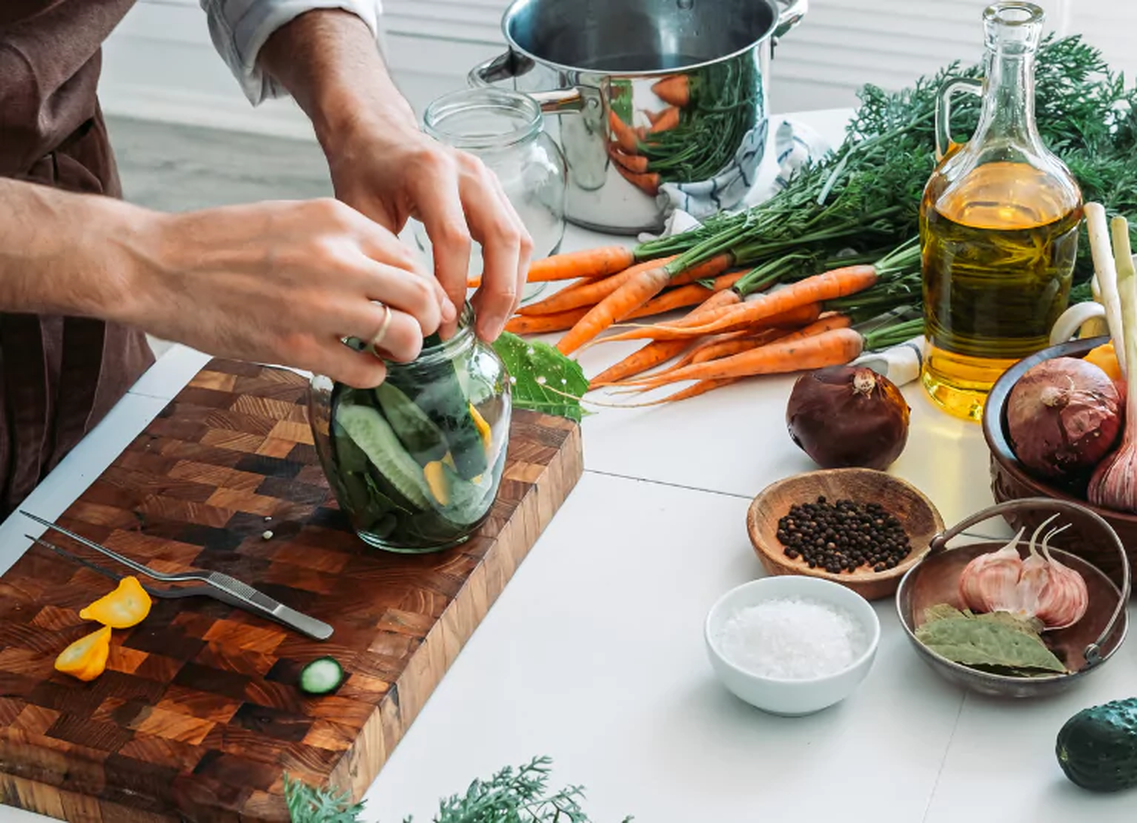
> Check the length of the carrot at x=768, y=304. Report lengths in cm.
18.0 cm
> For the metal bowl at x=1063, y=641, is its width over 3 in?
yes
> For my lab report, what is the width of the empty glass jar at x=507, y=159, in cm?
11.4 cm
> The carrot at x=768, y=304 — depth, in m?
1.425 m
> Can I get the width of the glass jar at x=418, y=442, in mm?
120 mm
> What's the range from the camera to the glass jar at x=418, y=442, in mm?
1170 mm
